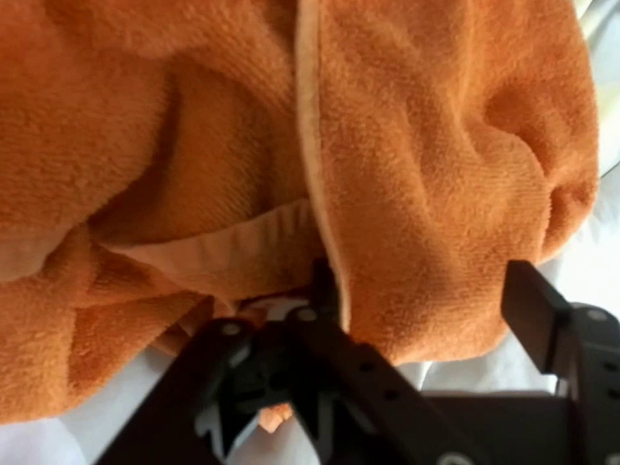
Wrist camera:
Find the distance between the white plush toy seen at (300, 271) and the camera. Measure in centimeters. Not in view
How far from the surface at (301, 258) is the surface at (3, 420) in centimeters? 10.0 cm
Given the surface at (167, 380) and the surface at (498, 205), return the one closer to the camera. The surface at (167, 380)
